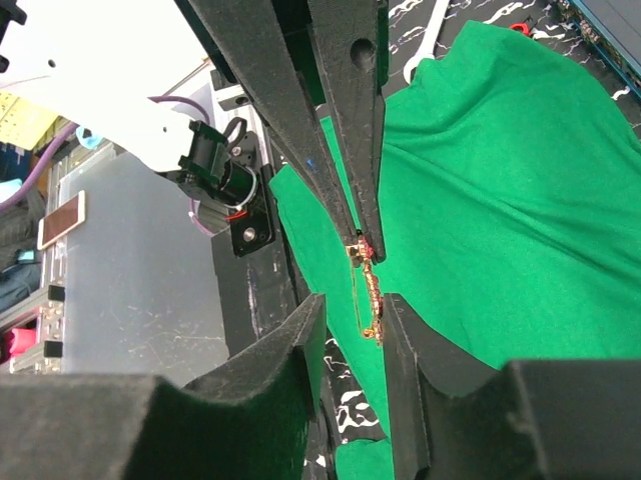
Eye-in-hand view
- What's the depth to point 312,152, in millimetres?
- Roughly 152 millimetres from the viewpoint.
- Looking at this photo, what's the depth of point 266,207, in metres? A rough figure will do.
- Close to 0.63 metres.
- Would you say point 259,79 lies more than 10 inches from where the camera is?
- no
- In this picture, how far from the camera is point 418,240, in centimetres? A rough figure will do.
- Point 418,240 sits about 48 centimetres away.
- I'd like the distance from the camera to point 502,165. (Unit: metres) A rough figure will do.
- Looks like 0.45 metres.
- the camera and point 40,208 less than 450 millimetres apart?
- no
